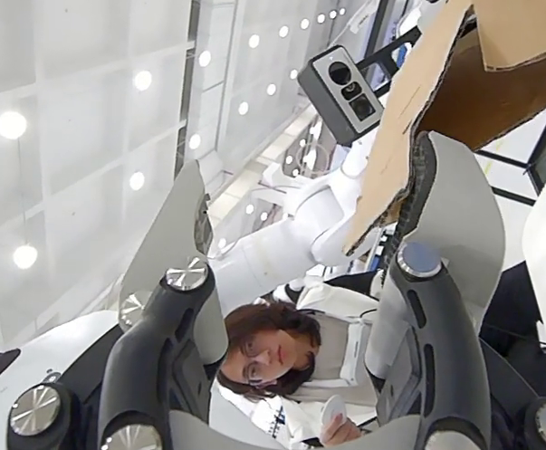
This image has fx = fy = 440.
Compute the norm of the vector from the spot at pixel 64,10 to the spot at pixel 55,153.
A. 0.63 m
B. 6.07 m
C. 1.34 m
D. 2.86 m
-> C
Compute the norm of the vector from the spot at pixel 21,165 to the spot at pixel 254,174.
A. 1.70 m
B. 0.99 m
C. 5.09 m
D. 2.94 m
-> D
Compute the norm of the vector from the spot at pixel 25,148 to the spot at pixel 123,189.
A. 0.75 m
B. 0.46 m
C. 1.23 m
-> C
What's the z-distance of the spot at pixel 254,174 from the camera?
A. 25.75 m
B. 52.29 m
C. 6.25 m
D. 12.68 m
-> C
Tell me if the spot at pixel 25,148 is beyond 6.1 m from the camera.
A. Yes
B. No
-> B
What distance separates the spot at pixel 130,360 from the camera?
A. 0.02 m
B. 0.08 m
C. 0.05 m
D. 0.03 m
-> B
Quick one: depth of the spot at pixel 64,10?
A. 2.12 m
B. 3.80 m
-> B
